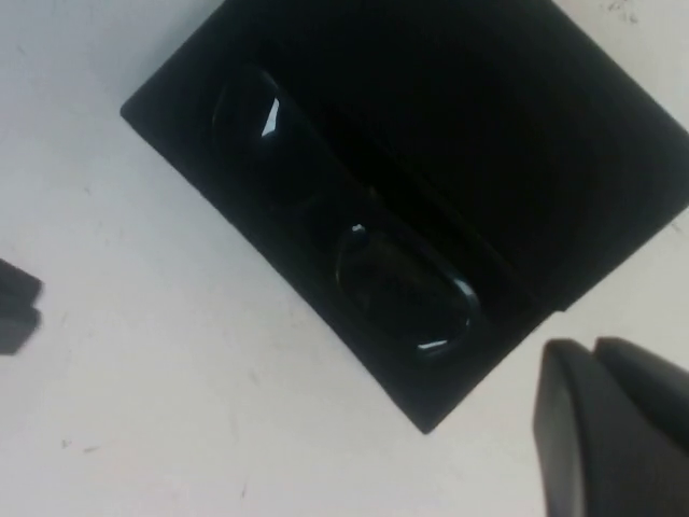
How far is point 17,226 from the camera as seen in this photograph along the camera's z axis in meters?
0.304

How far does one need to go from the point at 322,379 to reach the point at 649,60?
0.188 meters

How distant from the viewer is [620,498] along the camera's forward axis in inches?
2.79

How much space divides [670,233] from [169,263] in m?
0.213

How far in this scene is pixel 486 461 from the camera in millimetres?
271

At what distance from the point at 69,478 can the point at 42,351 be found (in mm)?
58

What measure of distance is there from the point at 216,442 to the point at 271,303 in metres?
0.066

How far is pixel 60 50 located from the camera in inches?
11.89

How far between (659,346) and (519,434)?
0.217 feet

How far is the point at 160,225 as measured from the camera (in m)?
0.296

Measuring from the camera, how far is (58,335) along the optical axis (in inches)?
11.77

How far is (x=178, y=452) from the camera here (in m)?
0.290

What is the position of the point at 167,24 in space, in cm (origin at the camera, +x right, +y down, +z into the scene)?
(-7.9, -11.2, 29.7)

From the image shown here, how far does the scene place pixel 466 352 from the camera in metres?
0.262

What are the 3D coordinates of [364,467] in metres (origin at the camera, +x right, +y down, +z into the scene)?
(0.009, 0.083, 0.278)

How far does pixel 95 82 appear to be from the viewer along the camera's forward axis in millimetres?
300

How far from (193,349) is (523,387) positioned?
0.144 m

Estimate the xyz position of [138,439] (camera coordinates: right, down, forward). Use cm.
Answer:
(-9.1, 7.4, 29.2)
